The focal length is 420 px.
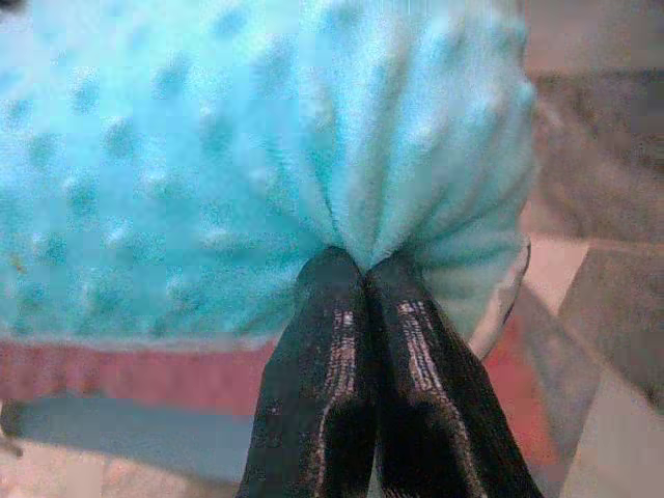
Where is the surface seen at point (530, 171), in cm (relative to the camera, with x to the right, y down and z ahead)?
(5.2, -2.1, 11.1)

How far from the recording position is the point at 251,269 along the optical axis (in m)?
0.105

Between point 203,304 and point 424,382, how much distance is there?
0.068m

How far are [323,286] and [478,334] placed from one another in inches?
2.22

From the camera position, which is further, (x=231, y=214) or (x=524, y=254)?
(x=524, y=254)

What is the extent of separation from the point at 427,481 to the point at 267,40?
0.085m

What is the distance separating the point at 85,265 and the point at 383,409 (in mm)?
85

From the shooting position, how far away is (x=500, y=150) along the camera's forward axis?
0.099m

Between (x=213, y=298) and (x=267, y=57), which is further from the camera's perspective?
(x=213, y=298)

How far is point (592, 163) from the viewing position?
586mm

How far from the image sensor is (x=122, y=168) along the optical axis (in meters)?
0.096

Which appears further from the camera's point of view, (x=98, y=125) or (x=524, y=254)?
(x=524, y=254)

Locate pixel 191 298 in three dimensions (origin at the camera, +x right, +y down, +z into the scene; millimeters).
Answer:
(-37, 12, 109)

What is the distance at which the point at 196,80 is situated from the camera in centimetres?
9.1

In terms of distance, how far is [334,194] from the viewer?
0.090 metres

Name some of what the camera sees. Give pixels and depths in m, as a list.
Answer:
- pillow [249, 156]: 0.092 m

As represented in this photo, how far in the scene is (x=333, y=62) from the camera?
86 mm

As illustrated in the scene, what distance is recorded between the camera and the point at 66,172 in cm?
10.0
